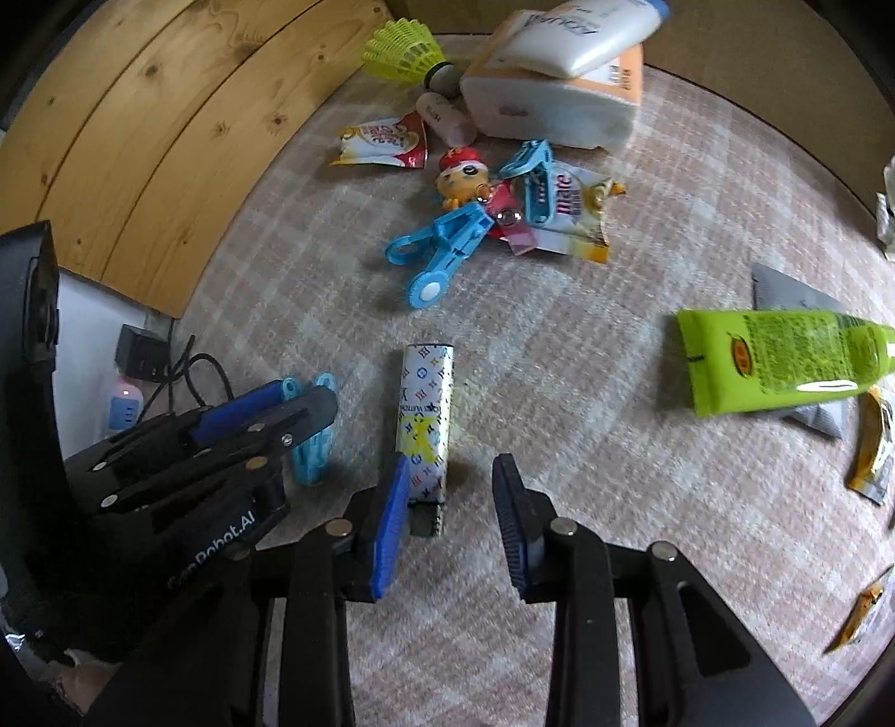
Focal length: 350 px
Question: what depth is the small white tube at
(in centimetres) A rough figure will do.
Answer: 15 cm

Question: Any idea how wide the patterned lighter is in centimetres? A rough figure will do.
Answer: 2 cm

Question: Okay, the red-and-white sachet near (380, 142) versus the snack sachet near (571, 218): which one's closer to the camera?
Answer: the snack sachet

Question: Please give distance of the small doll near (466, 173) from the red-and-white sachet near (380, 142). (in centimetres) A rough figure will do.
Answer: 7 cm

